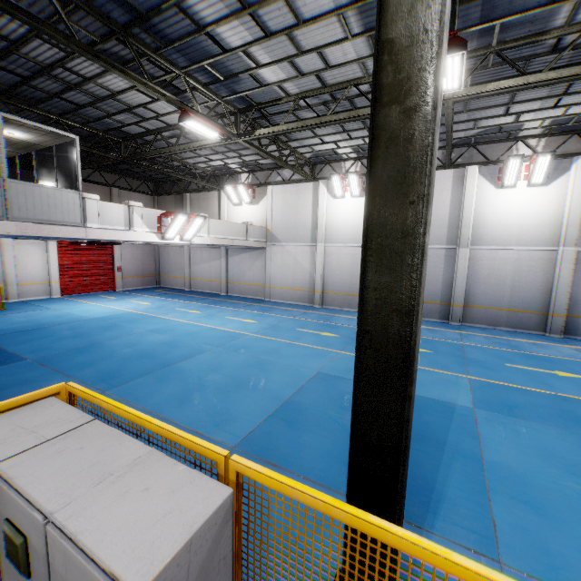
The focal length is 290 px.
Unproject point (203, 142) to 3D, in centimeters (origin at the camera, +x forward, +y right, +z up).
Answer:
(1262, -377, 645)

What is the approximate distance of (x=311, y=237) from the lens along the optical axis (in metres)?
18.9

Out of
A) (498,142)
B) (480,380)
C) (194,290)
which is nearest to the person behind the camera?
(480,380)

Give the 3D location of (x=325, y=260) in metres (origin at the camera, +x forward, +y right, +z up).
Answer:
(18.61, 2.24, 1.89)

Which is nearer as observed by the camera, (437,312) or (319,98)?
(319,98)

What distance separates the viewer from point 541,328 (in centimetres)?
1382

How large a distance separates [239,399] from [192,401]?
1.07 metres

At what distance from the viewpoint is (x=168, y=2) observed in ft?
21.9

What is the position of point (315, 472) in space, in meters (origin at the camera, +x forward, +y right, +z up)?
(4.75, 0.41, -2.98)

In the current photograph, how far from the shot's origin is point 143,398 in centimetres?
692

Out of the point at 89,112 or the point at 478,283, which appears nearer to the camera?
the point at 89,112

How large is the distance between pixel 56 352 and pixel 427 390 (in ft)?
38.0

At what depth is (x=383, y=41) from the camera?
1.96 metres

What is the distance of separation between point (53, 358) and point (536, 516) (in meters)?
12.1

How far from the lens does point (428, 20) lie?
6.01 ft

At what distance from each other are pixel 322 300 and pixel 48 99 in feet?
52.4

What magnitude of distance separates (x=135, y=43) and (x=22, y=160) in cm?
1552

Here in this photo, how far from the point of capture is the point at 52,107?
12070 mm

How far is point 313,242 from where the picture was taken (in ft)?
61.9

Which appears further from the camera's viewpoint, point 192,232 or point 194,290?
point 194,290

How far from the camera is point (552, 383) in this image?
8438 mm

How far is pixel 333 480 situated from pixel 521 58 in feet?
38.5

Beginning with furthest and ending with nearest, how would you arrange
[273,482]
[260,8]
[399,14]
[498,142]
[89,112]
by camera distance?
[498,142], [89,112], [260,8], [399,14], [273,482]
